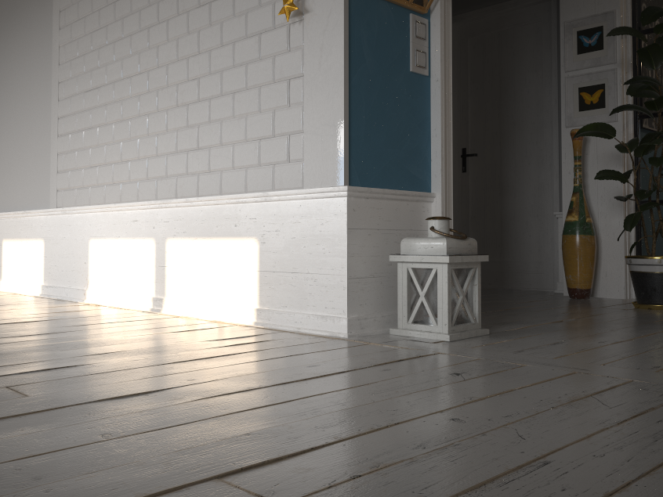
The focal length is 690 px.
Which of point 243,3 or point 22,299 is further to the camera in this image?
point 22,299

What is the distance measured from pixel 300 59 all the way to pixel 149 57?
4.05 feet

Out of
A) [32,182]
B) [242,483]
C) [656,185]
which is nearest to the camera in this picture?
[242,483]

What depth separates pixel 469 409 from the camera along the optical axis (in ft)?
5.18

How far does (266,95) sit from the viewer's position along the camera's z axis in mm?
3037

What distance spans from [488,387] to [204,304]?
1.88m

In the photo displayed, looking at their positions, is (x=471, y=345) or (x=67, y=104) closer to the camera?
(x=471, y=345)

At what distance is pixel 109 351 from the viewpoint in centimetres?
237

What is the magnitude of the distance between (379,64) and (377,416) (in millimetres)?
1783

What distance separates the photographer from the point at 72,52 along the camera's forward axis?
4.38 m

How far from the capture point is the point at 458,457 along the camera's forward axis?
4.04ft

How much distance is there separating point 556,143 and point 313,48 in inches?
117

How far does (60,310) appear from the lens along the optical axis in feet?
12.4

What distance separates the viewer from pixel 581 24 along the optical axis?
15.6 ft

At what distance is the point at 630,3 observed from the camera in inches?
183

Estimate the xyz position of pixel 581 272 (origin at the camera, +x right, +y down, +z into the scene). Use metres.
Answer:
(1.61, 0.15, 4.52)

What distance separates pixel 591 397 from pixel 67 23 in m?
4.06

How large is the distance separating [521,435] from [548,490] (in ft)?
0.98

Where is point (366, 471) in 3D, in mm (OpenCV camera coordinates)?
(57, 365, 1157)

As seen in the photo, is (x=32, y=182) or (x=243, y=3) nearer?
(x=243, y=3)

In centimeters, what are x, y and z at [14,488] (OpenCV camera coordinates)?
(-48, 37, 107)

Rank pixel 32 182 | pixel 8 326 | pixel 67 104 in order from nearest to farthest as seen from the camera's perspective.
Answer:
pixel 8 326
pixel 67 104
pixel 32 182

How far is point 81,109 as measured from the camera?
4.30m
